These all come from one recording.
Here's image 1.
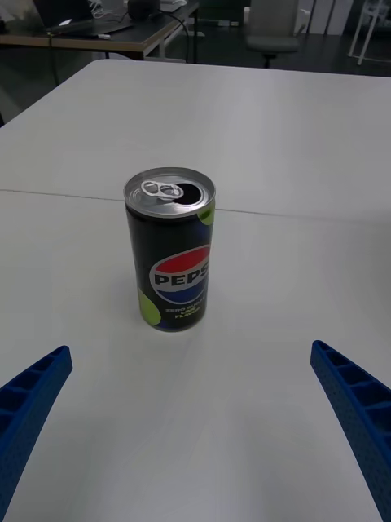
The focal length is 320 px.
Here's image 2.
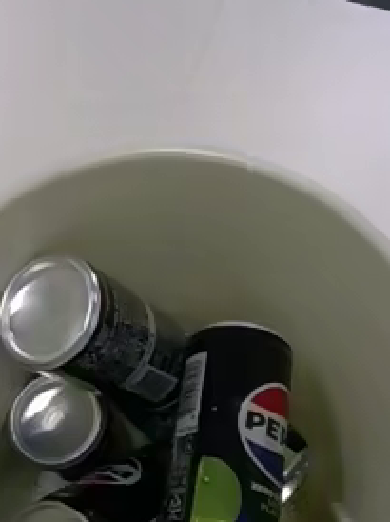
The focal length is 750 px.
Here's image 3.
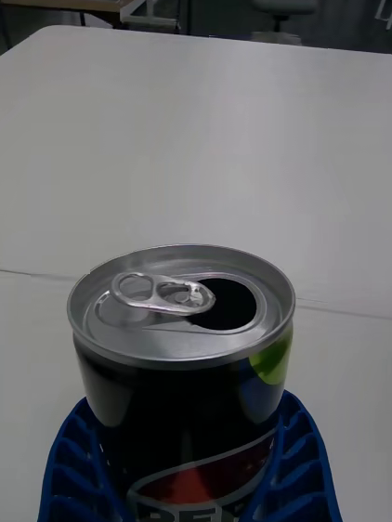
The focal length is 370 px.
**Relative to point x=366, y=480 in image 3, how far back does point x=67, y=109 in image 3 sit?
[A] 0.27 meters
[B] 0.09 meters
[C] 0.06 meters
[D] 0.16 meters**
A

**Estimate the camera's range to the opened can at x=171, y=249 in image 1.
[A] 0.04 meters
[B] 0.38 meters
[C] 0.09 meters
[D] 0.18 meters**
D

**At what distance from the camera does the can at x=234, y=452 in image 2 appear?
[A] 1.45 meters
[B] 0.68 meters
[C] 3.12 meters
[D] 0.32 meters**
D

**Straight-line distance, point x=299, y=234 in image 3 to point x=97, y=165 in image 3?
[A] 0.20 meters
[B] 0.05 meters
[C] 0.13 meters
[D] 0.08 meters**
A

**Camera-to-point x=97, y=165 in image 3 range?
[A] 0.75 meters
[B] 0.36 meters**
B

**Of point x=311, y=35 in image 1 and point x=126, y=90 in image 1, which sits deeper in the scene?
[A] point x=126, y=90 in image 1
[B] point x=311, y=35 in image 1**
B

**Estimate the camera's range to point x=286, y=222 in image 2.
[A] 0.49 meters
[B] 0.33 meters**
B

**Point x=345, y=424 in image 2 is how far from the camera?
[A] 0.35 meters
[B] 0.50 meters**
A

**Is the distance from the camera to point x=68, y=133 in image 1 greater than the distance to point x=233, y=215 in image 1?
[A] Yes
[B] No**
A

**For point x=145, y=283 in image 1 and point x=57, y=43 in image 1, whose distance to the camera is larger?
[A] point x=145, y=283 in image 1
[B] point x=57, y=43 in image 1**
B

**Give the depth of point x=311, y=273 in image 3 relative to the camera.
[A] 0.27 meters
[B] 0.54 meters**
A

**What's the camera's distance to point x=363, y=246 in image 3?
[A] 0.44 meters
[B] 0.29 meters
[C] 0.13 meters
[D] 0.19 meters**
B

